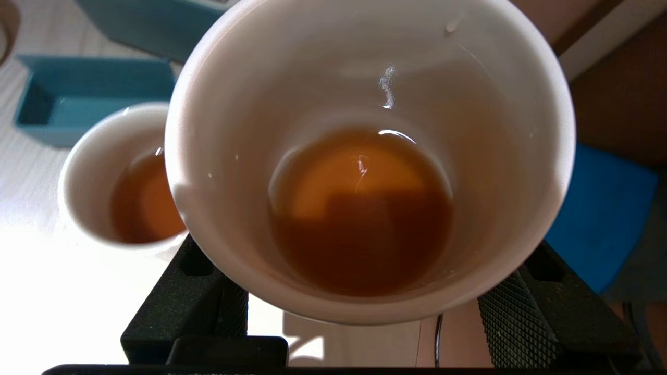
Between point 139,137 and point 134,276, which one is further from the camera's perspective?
point 134,276

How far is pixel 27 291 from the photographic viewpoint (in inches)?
8.77

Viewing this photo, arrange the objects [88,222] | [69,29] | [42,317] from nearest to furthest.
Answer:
1. [88,222]
2. [42,317]
3. [69,29]

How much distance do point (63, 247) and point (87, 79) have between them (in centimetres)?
12.1

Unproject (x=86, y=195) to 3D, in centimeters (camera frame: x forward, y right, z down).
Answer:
(15.6, -11.4, 0.3)

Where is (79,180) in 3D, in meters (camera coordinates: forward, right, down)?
(0.152, -0.113, -0.004)

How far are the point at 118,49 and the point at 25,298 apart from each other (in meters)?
0.206

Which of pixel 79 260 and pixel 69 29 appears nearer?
pixel 79 260

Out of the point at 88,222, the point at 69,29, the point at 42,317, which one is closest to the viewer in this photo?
the point at 88,222

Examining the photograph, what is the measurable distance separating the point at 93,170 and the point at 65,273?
0.118 m

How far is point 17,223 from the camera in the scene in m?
0.235

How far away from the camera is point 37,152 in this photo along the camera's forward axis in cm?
25.3

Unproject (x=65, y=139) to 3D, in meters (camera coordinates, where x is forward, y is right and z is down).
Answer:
(0.236, -0.187, -0.035)

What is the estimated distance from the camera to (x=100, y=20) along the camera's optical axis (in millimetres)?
273

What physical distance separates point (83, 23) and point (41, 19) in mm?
35

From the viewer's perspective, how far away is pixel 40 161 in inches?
9.87

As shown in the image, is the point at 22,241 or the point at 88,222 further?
the point at 22,241

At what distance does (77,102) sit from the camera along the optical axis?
0.844 feet

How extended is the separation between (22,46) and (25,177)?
127mm

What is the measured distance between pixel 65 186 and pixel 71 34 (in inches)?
8.95

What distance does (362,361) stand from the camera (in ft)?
0.743

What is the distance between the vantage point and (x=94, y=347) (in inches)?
8.57

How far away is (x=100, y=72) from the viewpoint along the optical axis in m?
0.237
